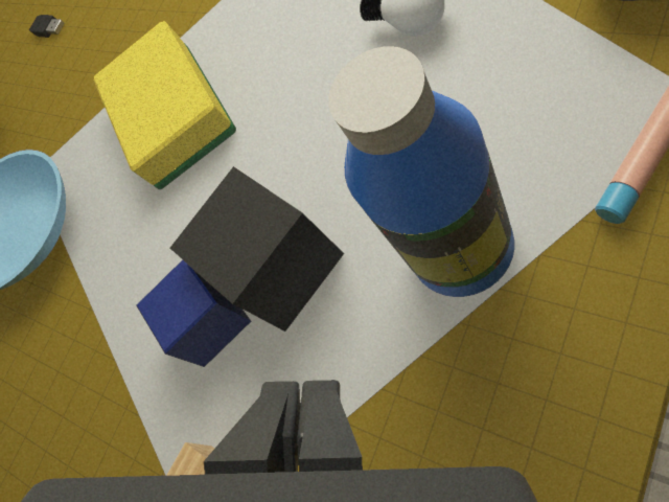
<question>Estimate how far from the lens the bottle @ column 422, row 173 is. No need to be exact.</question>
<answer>183mm</answer>
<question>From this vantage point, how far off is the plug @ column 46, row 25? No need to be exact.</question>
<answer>491mm</answer>
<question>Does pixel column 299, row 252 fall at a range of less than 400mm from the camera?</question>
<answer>Yes</answer>
